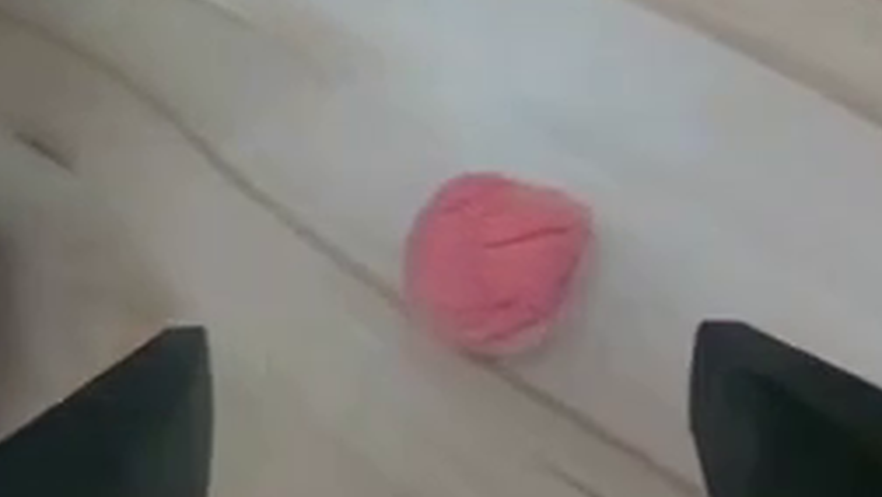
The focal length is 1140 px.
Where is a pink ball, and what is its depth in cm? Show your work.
Position in the image: (502, 232)
Endpoints: (456, 343), (524, 182)
Size in the image = √((524 − 456)² + (343 − 182)²) = 175 px
Actual size ≈ 2.6 cm
Distance = focal length × actual size / size in the image = 1140 × 2.6 / 175 = 16.9 cm
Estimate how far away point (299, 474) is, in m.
0.182
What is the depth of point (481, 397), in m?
0.178
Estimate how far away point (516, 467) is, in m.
0.175
